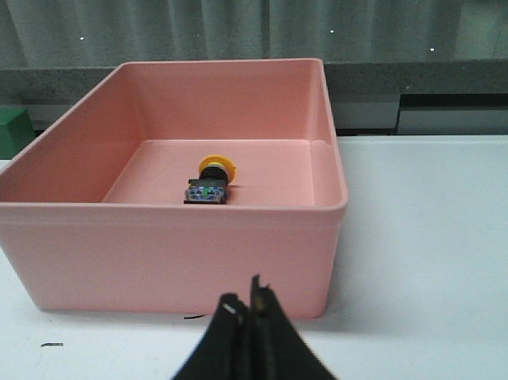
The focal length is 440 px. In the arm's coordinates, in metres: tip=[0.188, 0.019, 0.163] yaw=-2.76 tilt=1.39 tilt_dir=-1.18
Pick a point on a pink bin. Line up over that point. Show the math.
Pink bin: pixel (85, 212)
Spot straight below the gripper: below the picture
Gap right in the picture ≈ -0.104 m
Gap up in the picture ≈ 0.151 m
Picture right, in the arm's axes = (cos(yaw), sin(yaw)) = (cos(-2.76), sin(-2.76)) = (-0.928, -0.372)
Picture up, in the arm's axes = (-sin(yaw), cos(yaw)) = (0.372, -0.928)
Move = gap right × picture right + gap up × picture up = -0.104 × (-0.928, -0.372) + 0.151 × (0.372, -0.928) = (0.153, -0.101) m
Target = tip + move = (0.188, 0.019) + (0.153, -0.101) = (0.341, -0.082) m
Distance to move = √(0.153² + (-0.101)²) = 0.183 m
Lined up already (within 0.02 m)? 0.183 ≥ 0.02, so no
